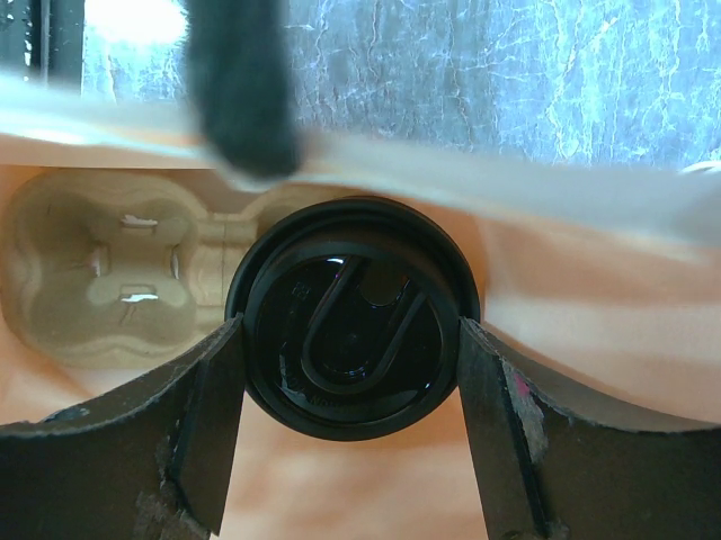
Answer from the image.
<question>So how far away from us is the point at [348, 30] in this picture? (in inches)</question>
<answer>10.4 in</answer>
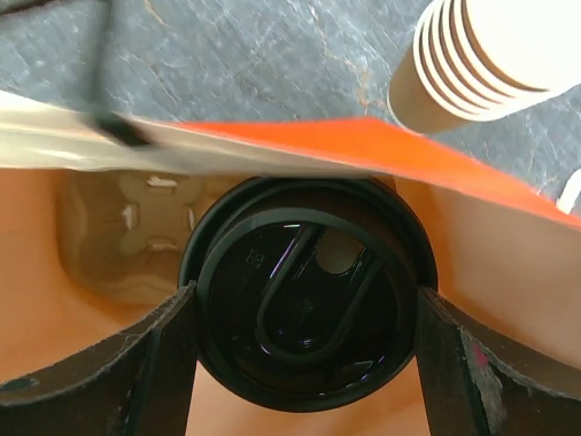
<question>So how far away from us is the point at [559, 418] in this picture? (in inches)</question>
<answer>2.3 in</answer>
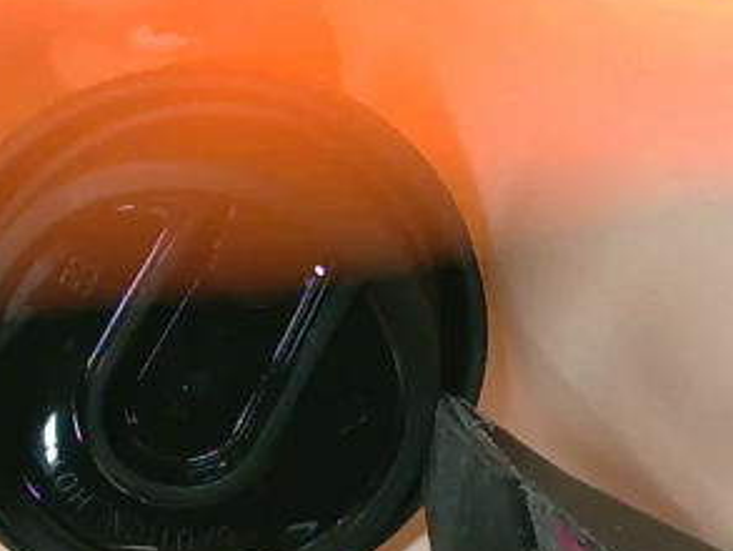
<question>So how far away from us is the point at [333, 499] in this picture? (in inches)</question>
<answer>6.0 in</answer>
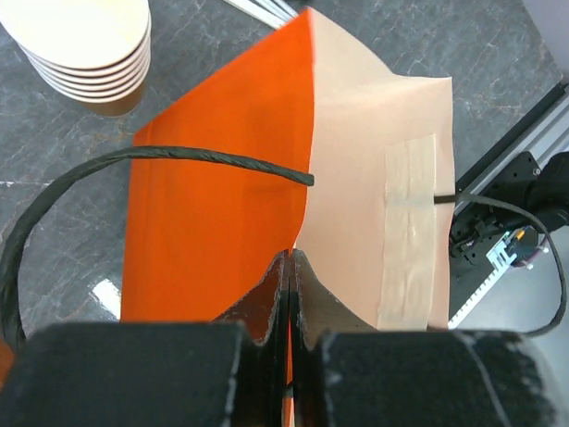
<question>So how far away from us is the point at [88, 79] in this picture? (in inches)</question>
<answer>10.0 in</answer>
